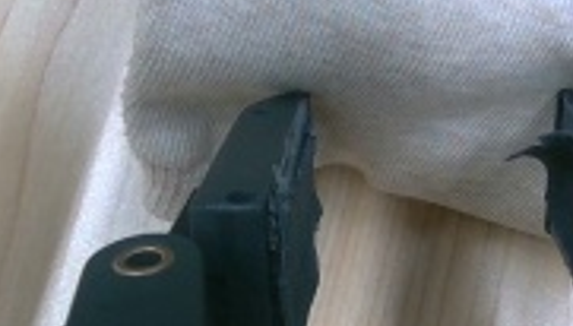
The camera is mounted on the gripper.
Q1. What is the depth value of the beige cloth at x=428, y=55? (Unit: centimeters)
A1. Around 8.3 cm.

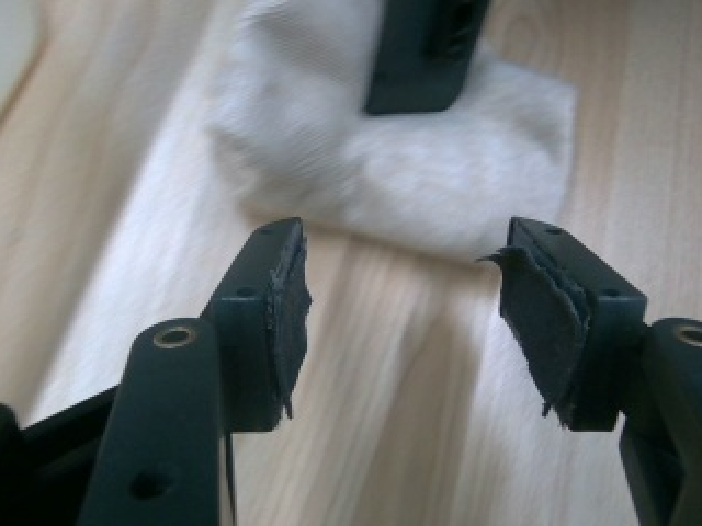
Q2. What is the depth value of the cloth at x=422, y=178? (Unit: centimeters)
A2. Around 11.0 cm.

